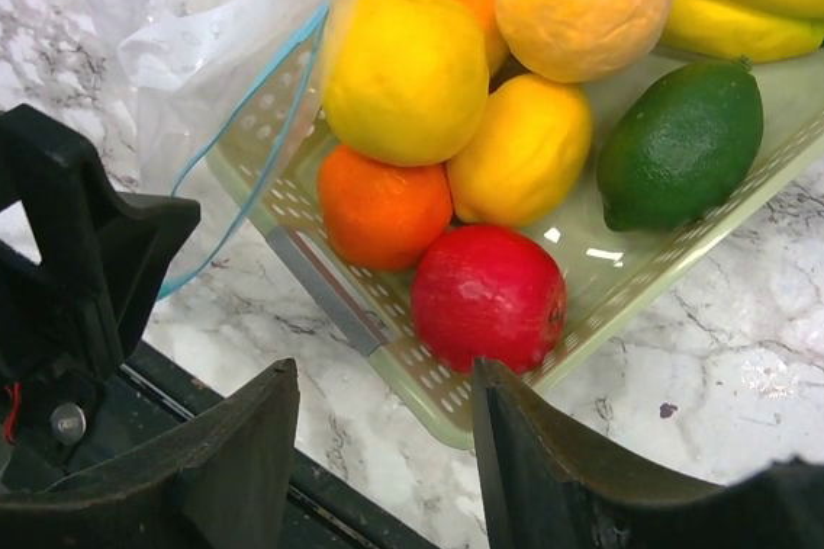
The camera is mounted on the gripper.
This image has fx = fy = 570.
Q: Is the basket located at (816, 96) closer to the image's left edge than to its right edge?
A: no
Q: If the robot clears objects from left to right in the image, which does it pick first, the red apple located at (489, 289) or the dark green fruit located at (684, 147)?
A: the red apple
Q: If the dark green fruit located at (684, 147) were packed so it is in the same image column as the red apple located at (489, 289), would that mean pushing it right?
A: no
Q: If you stood in front of the camera, facing it, which way, right or left, would you turn your head to look straight at the basket located at (816, 96)?
A: left
